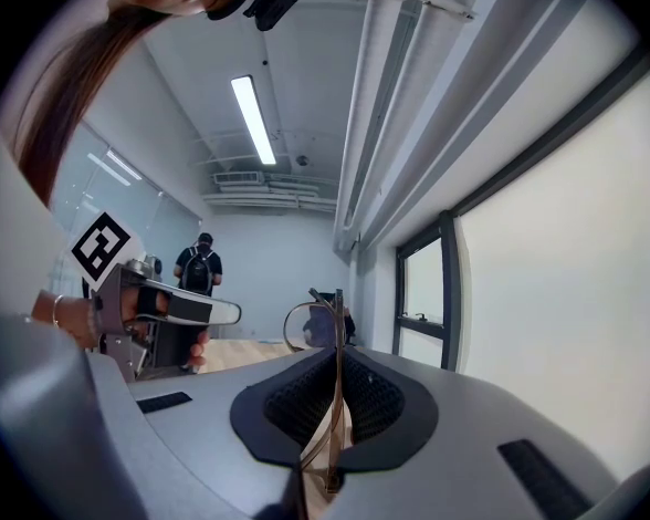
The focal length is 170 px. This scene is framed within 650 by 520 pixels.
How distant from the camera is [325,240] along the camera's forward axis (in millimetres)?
3082

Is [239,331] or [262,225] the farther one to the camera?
[262,225]

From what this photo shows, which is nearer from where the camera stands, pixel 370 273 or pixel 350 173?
pixel 350 173

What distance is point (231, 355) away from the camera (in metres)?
0.757

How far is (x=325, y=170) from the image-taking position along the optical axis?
278.8 cm

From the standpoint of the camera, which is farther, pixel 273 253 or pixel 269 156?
pixel 273 253

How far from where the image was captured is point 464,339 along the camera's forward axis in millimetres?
796

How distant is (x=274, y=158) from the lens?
2027mm

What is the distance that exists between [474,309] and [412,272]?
2.833 feet

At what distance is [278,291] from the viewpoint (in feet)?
9.460

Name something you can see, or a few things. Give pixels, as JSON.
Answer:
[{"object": "glasses", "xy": [323, 336]}]

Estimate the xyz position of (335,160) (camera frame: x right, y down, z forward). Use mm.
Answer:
(156, -1636, 2538)

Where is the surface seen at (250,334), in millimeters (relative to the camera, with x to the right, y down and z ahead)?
(-1355, 1327, 2732)

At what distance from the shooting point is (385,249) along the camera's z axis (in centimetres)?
195.9

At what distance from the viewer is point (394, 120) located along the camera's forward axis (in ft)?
2.196

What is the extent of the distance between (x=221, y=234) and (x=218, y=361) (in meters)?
3.145

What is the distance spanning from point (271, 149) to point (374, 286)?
2.130 meters

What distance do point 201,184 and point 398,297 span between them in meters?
3.932
